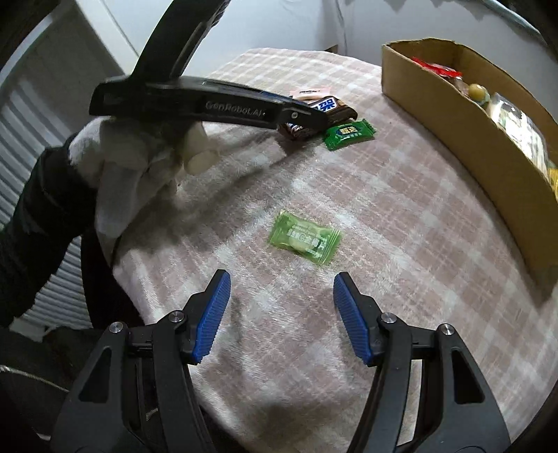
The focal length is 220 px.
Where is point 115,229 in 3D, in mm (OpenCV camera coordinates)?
(-156, 9, 160)

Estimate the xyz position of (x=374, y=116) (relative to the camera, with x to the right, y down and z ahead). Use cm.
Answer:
(9.6, -10.5, 18.4)

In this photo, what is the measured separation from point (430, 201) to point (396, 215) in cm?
3.3

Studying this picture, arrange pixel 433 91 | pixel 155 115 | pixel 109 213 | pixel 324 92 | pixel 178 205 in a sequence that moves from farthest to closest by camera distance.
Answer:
pixel 324 92
pixel 178 205
pixel 109 213
pixel 433 91
pixel 155 115

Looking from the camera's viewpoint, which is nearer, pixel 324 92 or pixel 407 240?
pixel 407 240

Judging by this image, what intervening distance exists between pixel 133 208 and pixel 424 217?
237mm

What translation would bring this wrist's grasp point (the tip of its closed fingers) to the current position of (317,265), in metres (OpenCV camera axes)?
(0.023, -0.007, 0.005)

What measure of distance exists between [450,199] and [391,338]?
0.424 feet

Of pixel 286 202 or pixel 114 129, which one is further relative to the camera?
pixel 286 202

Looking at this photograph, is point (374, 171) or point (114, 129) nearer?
point (114, 129)

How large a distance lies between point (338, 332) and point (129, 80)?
192 millimetres

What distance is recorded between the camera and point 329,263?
0.437ft

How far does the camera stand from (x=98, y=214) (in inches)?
5.71

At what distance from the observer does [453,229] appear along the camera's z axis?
4.68 inches

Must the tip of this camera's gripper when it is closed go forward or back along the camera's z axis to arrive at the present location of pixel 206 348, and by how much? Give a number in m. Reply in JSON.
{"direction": "back", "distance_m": 0.057}

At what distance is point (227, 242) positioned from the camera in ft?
0.523

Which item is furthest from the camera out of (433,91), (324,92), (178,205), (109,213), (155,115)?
(324,92)

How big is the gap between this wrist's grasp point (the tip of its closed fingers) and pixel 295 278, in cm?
1.0

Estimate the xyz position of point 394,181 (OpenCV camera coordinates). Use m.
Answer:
(0.089, -0.031, 0.149)

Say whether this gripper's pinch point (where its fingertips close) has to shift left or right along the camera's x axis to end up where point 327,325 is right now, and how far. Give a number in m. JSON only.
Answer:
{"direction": "right", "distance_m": 0.028}

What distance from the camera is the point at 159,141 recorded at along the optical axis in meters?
0.131

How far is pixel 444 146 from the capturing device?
0.148 m

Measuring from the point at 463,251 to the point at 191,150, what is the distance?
21.0cm

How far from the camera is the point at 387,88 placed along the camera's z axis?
18.3 centimetres

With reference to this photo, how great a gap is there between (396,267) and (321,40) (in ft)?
2.453

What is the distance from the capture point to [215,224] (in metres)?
0.170

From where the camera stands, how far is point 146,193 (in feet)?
0.516
